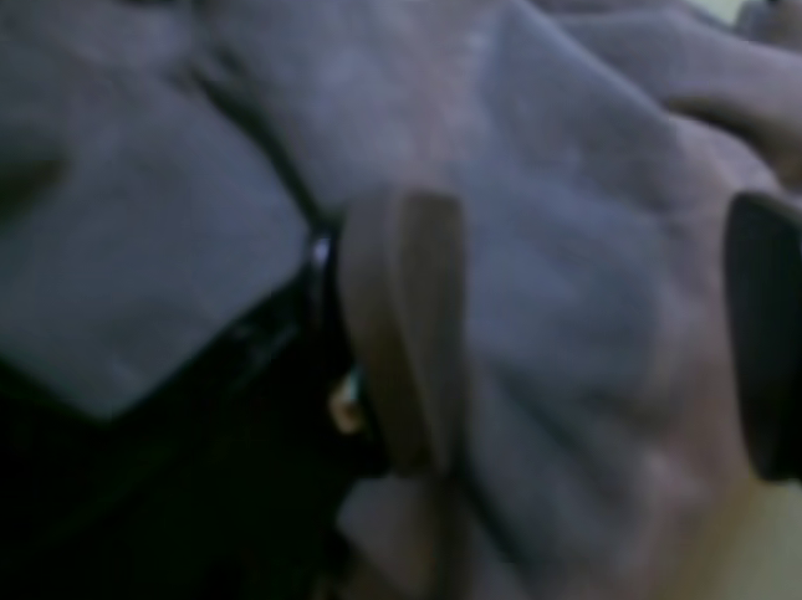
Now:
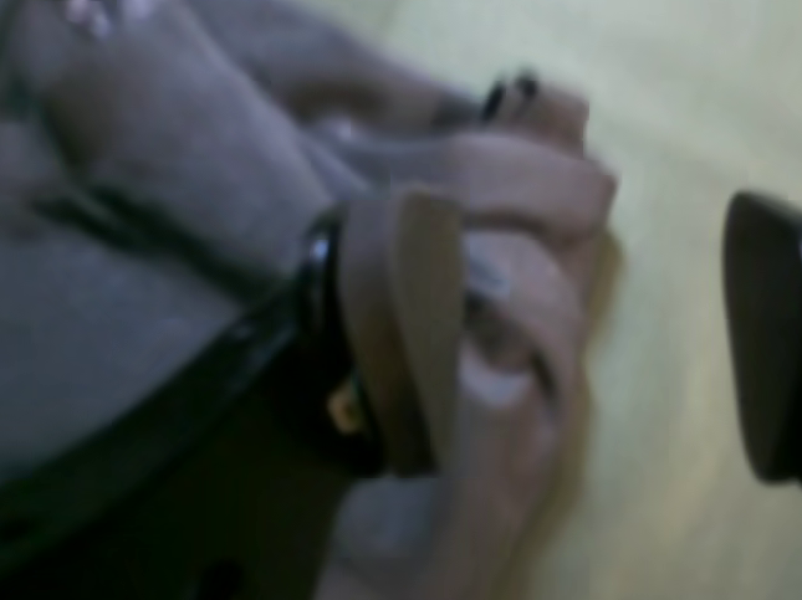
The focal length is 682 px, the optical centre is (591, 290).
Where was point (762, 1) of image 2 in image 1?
out of view
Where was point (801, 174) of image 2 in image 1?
out of view
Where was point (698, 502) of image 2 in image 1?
out of view
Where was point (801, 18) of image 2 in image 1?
out of view
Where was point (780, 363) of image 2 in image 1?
on the gripper
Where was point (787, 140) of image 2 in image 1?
out of view
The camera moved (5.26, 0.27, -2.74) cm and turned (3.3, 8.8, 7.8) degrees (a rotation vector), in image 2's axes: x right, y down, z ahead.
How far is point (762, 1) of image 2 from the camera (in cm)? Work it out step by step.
Match in image 1: out of view, so can't triangulate
Depth ≈ 25.5 cm
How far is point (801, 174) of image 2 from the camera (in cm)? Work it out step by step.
Match in image 1: out of view, so can't triangulate
Depth ≈ 23.9 cm
